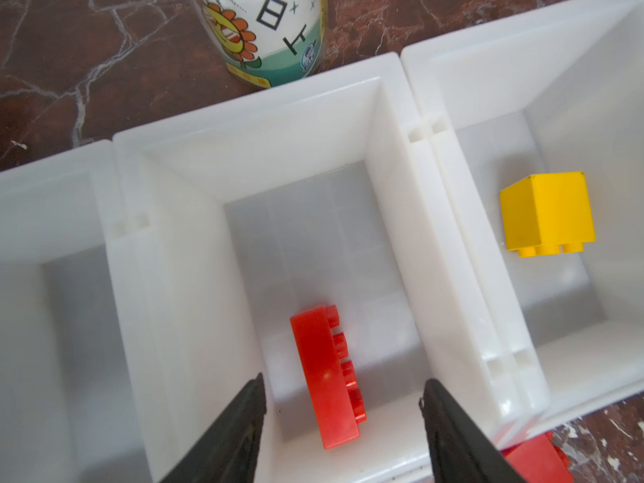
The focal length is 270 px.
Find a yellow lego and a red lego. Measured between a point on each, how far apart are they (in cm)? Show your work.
Yellow lego: at (544, 203), depth ≈ 15.4 cm
Red lego: at (330, 374), depth ≈ 14.0 cm
Gap across the image ≈ 14.7 cm
Depth gap = 15.4 - 14.0 = 1.4 cm
Straight-line distance = √(gap across the image² + depth gap²) = √(14.7² + 1.4²) = 14.8 cm
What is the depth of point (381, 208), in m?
0.182
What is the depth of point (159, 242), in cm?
10.3
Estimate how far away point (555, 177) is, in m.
0.156
